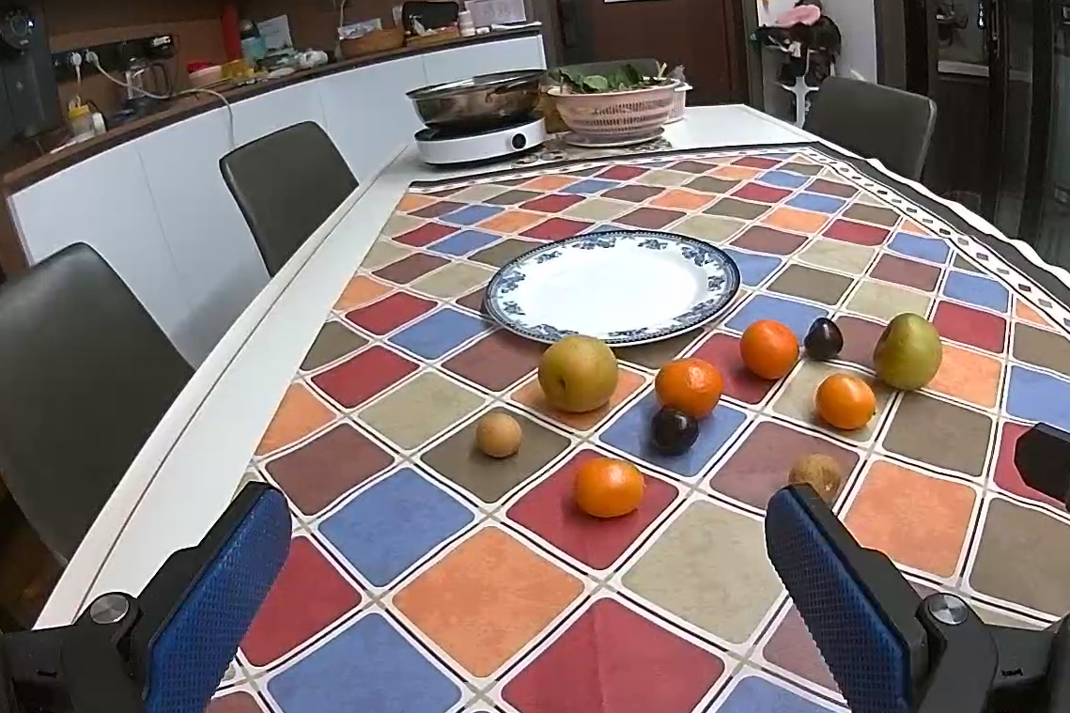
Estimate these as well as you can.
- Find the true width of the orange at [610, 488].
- Approximately 3.5 cm.
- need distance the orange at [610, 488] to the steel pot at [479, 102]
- Approximately 84.1 cm.
